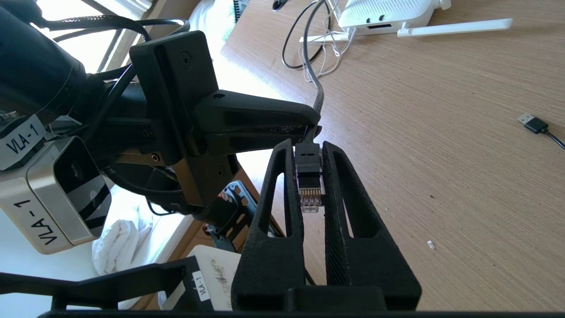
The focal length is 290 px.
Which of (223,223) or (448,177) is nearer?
(448,177)

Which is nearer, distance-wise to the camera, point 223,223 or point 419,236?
point 419,236

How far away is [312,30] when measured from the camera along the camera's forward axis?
73.1cm

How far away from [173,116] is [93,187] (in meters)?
0.056

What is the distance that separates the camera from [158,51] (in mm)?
156

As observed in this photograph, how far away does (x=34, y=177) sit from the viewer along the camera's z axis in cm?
12.2

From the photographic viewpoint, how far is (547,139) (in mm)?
321

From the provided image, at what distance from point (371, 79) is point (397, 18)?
0.109 metres

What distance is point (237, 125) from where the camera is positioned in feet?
0.557

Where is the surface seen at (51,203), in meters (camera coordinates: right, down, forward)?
(-0.102, 0.020, 0.127)

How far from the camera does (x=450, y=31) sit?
0.434 m

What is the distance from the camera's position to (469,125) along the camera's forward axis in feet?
1.265

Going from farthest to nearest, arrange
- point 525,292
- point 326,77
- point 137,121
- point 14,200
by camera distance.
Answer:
point 326,77
point 525,292
point 137,121
point 14,200

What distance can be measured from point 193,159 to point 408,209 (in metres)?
0.334

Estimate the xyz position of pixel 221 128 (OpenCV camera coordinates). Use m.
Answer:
(-0.036, -0.019, 0.173)

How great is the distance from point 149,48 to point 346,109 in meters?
0.452

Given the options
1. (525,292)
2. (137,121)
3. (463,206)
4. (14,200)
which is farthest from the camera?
(463,206)

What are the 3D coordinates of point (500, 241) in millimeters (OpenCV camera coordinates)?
(249, 93, 321)

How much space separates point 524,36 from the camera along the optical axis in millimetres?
373

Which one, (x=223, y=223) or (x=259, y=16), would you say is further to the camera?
(x=259, y=16)

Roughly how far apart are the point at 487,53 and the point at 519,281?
0.977ft

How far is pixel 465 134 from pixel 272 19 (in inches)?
29.07

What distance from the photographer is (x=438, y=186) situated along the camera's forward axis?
38.8cm
